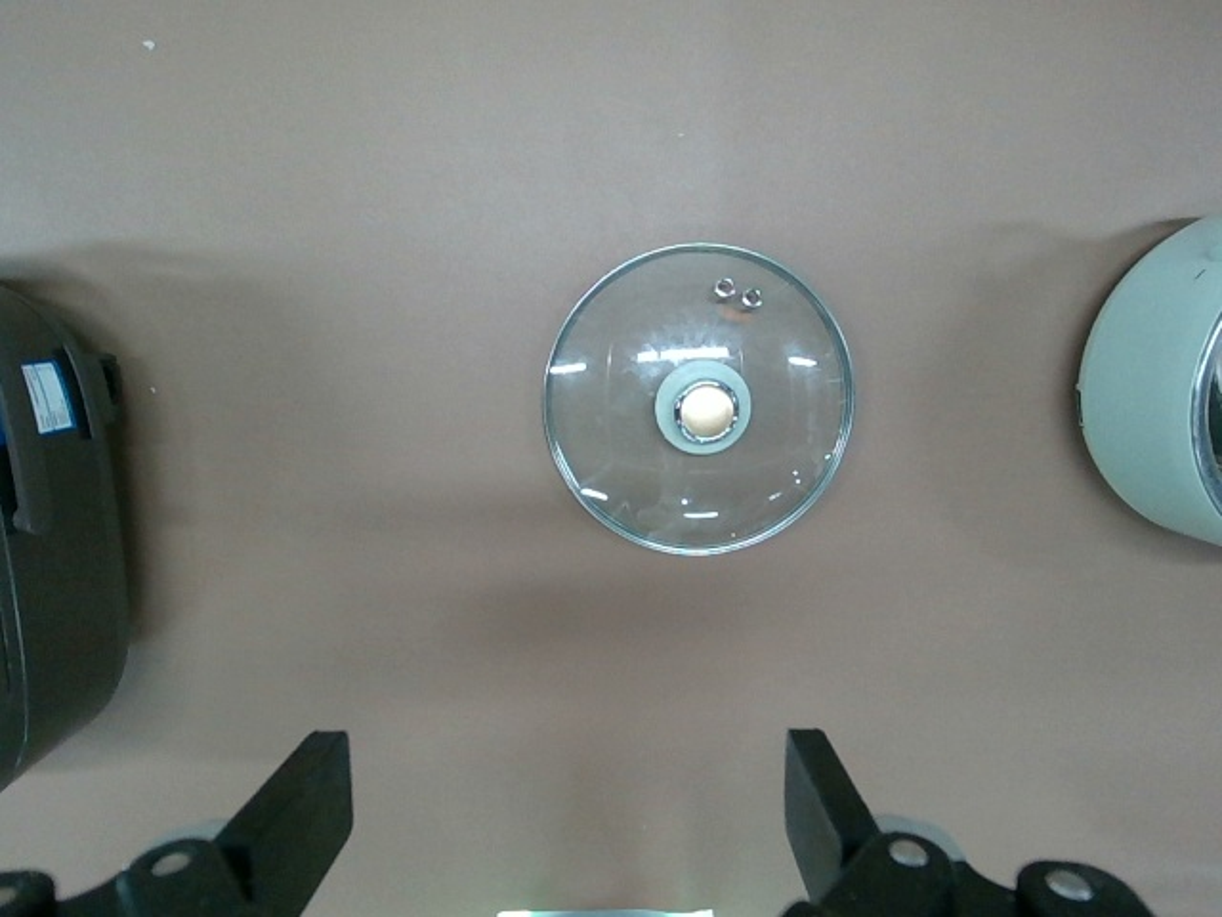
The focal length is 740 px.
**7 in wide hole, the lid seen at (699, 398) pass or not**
No

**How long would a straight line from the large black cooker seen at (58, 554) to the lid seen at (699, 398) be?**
44.0 cm

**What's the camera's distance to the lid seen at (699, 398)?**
53.5 cm

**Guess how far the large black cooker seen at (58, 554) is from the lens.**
47.6 cm

